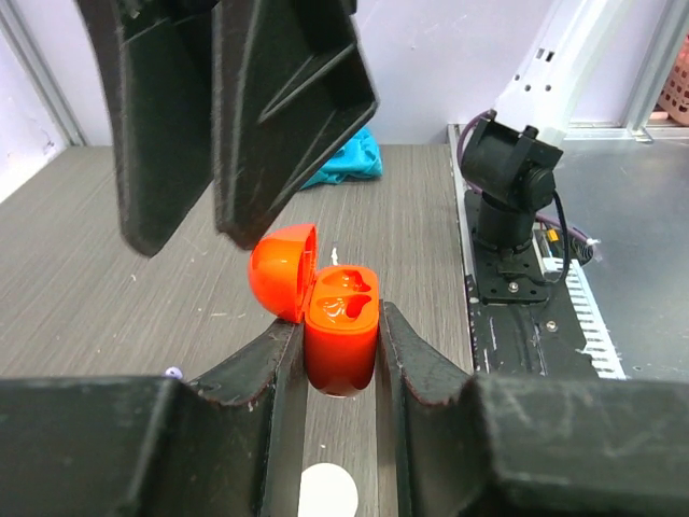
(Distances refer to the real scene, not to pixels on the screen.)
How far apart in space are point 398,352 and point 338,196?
1.715ft

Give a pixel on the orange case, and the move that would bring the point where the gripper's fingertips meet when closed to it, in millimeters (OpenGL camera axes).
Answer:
(340, 366), offset (1, -11, 37)

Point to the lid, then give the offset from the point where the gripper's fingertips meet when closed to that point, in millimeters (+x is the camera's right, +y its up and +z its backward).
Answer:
(282,269), offset (-14, 14, 39)

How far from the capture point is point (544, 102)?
0.375 metres

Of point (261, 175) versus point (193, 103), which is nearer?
point (261, 175)

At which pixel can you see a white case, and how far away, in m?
[326,495], 0.306 m

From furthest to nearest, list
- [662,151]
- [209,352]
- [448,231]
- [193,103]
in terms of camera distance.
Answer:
[662,151], [448,231], [209,352], [193,103]

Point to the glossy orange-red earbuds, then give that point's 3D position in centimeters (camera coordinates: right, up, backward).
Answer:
[345,302], at (0.0, -1.2, -12.3)

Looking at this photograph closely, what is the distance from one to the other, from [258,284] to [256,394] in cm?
5.0

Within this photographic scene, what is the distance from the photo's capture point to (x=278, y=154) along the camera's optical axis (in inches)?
4.96

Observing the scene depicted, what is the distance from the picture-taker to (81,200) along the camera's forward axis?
649mm

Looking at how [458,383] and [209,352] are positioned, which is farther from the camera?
[209,352]

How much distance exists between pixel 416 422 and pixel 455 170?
618mm

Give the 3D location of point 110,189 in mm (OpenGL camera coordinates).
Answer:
(-373, 113, -667)

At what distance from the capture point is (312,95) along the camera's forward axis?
0.469 ft

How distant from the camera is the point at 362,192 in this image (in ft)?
2.002

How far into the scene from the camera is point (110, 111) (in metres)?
0.134

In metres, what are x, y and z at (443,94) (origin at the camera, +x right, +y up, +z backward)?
(0.164, 0.277, -0.702)

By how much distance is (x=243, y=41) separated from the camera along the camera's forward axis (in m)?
0.112

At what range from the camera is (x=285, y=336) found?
0.105m

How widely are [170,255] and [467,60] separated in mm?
531
